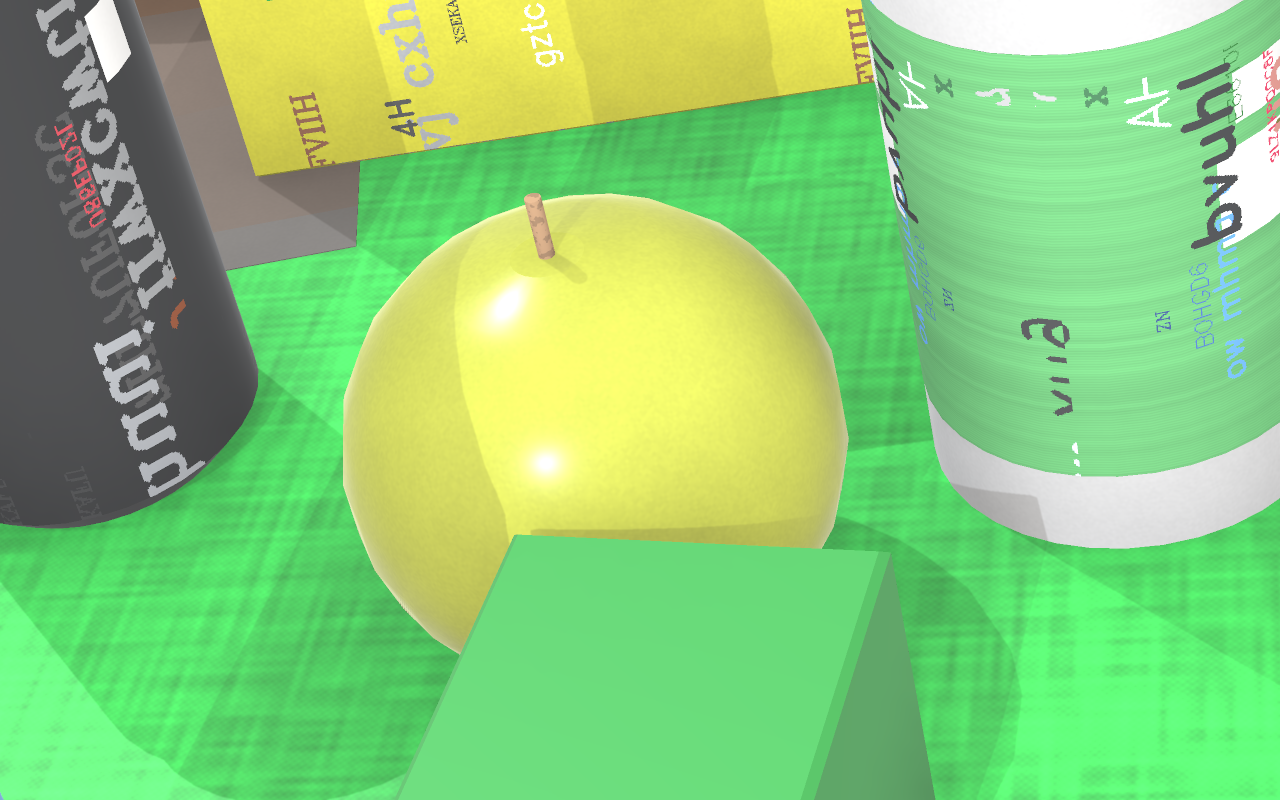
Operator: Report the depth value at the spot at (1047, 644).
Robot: Approx. 45.0 centimeters
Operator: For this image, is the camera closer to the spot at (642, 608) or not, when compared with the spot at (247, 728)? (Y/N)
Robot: Y
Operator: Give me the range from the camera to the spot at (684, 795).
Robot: Approx. 36.3 centimeters
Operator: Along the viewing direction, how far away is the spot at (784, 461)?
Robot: Approx. 42.5 centimeters
